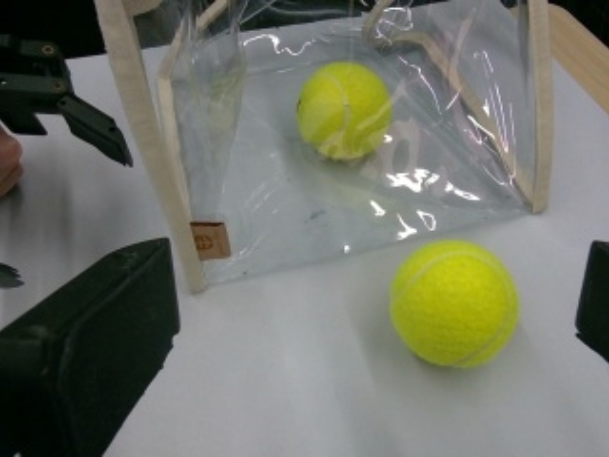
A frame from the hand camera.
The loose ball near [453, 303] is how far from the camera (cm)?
about 19.3 cm

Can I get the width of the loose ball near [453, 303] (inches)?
about 2.5 in

